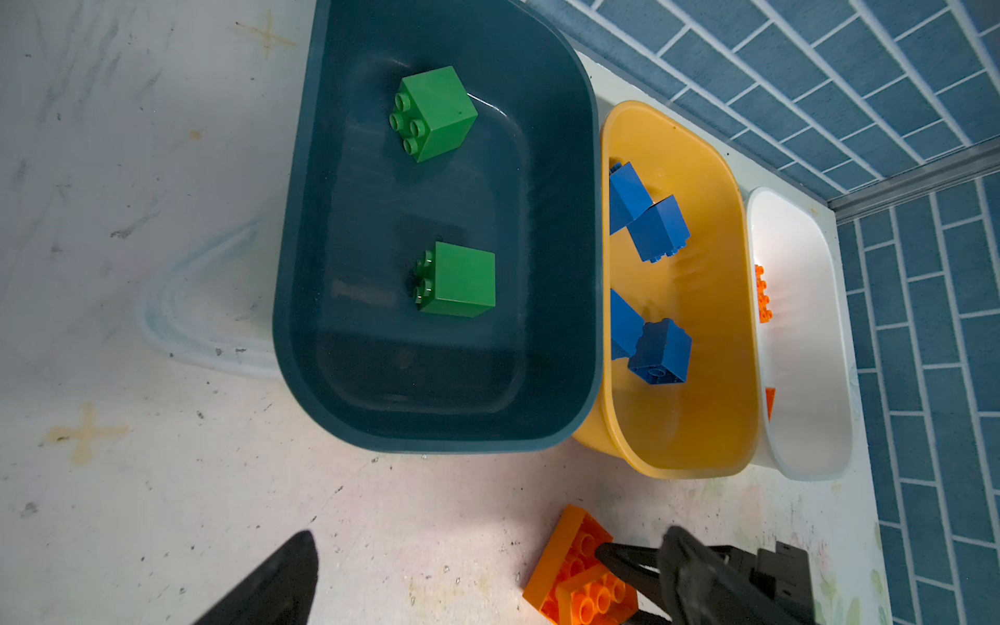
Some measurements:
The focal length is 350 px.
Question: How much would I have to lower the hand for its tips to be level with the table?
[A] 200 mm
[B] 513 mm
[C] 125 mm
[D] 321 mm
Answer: [C]

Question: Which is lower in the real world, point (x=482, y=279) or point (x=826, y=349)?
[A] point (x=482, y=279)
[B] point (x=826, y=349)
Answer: [A]

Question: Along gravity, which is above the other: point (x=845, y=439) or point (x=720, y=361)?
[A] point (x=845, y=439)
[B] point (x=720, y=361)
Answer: [A]

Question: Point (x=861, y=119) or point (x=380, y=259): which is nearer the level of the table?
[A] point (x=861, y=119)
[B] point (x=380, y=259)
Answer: [B]

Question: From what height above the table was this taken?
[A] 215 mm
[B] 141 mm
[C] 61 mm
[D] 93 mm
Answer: [A]

